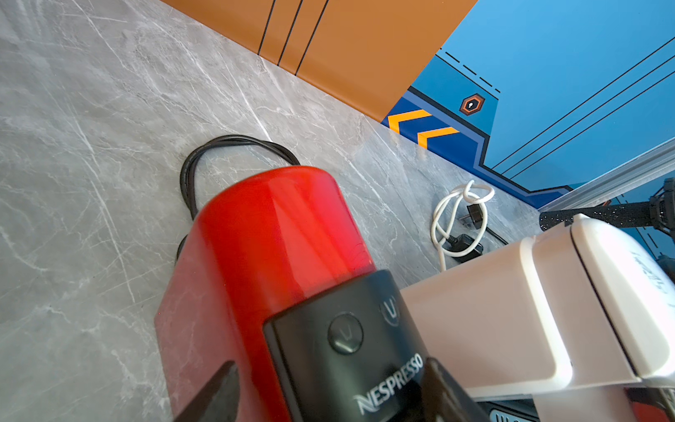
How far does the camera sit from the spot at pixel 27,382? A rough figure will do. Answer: The spot at pixel 27,382 sits about 0.18 meters away.
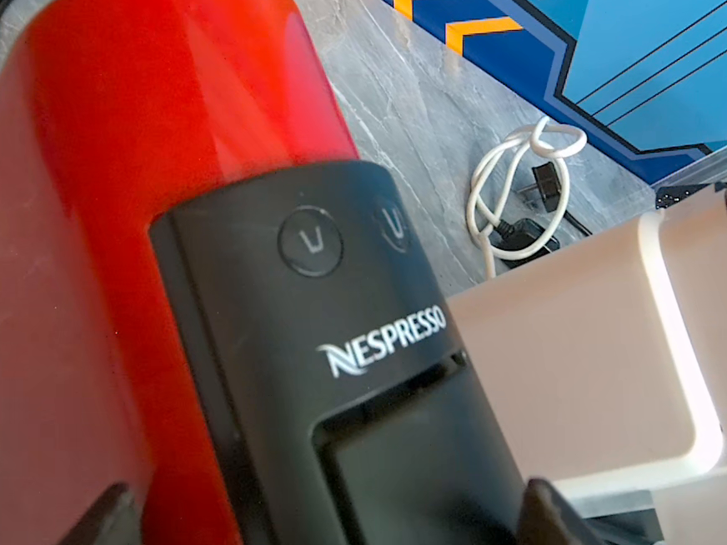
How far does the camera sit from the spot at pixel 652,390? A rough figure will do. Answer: The spot at pixel 652,390 sits about 0.23 meters away.
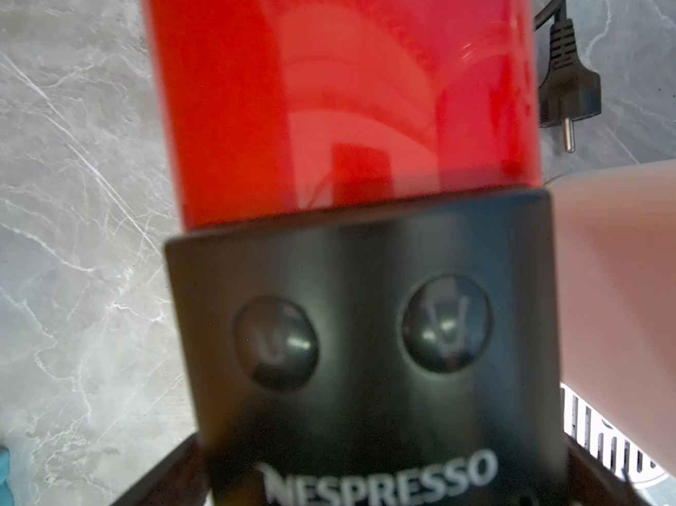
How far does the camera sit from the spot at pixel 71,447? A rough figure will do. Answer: The spot at pixel 71,447 sits about 0.30 meters away.
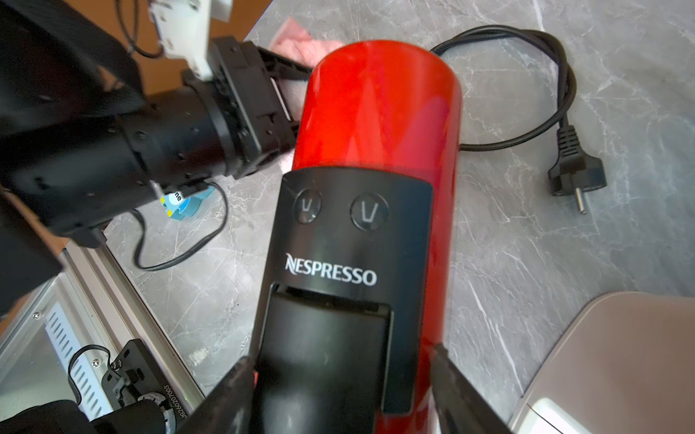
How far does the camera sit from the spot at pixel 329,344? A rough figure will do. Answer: The spot at pixel 329,344 sits about 0.09 meters away.
